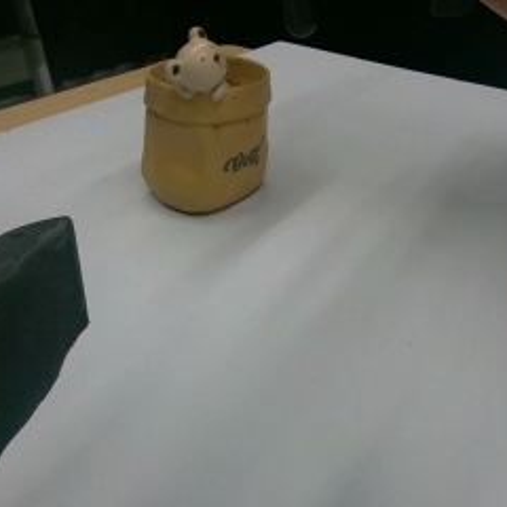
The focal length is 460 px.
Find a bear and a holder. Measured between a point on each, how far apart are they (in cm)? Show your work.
Bear: at (197, 64), depth ~ 23.2 cm
Holder: at (205, 138), depth ~ 26.3 cm
Offset across the image ~ 3.0 cm
Depth offset = 26.3 - 23.2 = 3.1 cm
Straight-line distance = sqrt(offset across the image**2 + depth offset**2) = sqrt(3.0**2 + 3.1**2) = 4.3 cm
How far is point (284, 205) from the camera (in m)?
0.308
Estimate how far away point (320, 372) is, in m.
0.201
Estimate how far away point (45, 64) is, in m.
1.727
